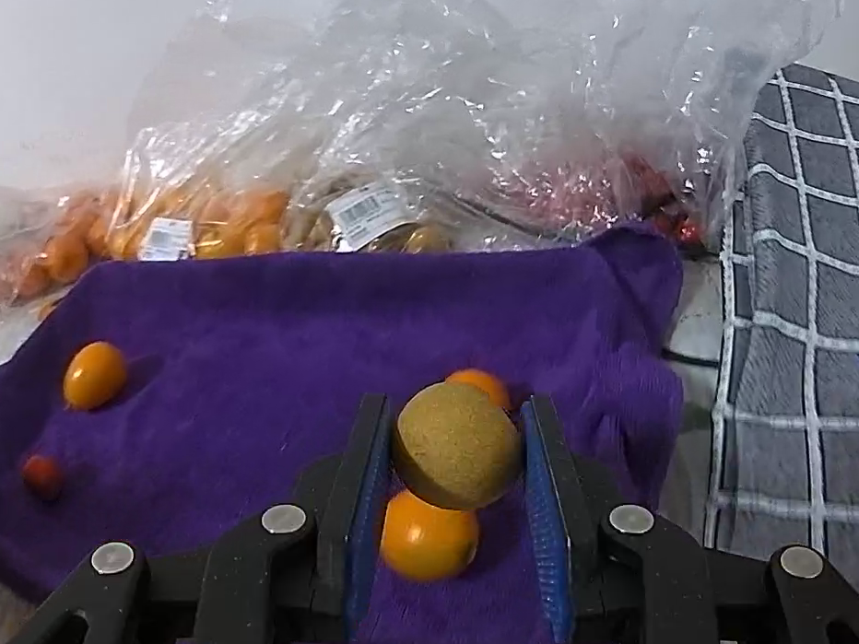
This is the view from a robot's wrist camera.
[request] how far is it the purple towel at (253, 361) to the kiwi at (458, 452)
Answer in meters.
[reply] The direct distance between the purple towel at (253, 361) and the kiwi at (458, 452) works out to 0.215 m.
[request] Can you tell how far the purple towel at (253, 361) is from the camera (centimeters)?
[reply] The depth of the purple towel at (253, 361) is 28.8 cm.
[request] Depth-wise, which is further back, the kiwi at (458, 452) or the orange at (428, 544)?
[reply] Comparing how far the kiwi at (458, 452) and the orange at (428, 544) are from the camera, the farther is the orange.
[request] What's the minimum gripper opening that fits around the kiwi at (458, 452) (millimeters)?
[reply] The span of the kiwi at (458, 452) from edge to edge is 26 mm.
